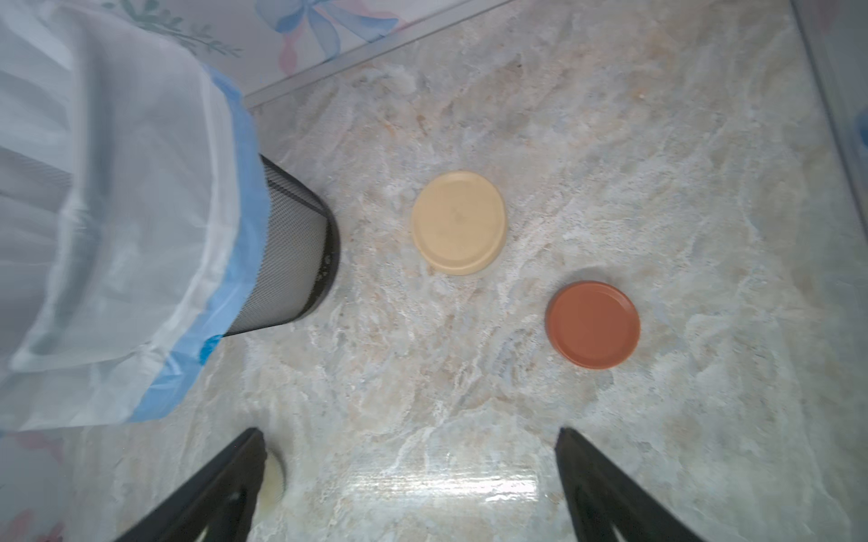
Is the rust-red lid the wrong answer to 'which is more to the right in this image, the rust-red lid or the beige-lidded jar?'
[A] no [B] yes
Answer: [A]
Filling the blank in 'the beige-lidded jar is to the ___ of the rust-red lid', which word makes it true, left or right?
[A] right [B] left
Answer: [B]
Trimming the picture strip by strip from its bottom, does the beige-lidded jar survive longer than the rust-red lid?
[A] yes [B] no
Answer: [A]
